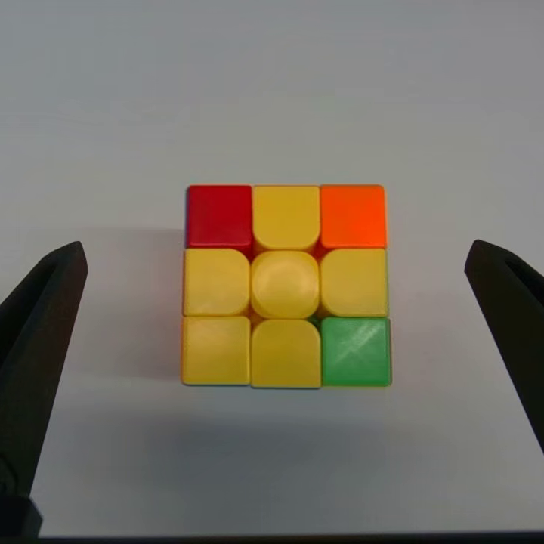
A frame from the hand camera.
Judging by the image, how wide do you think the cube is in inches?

roughly 0.8 in

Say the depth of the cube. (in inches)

roughly 5.5 in

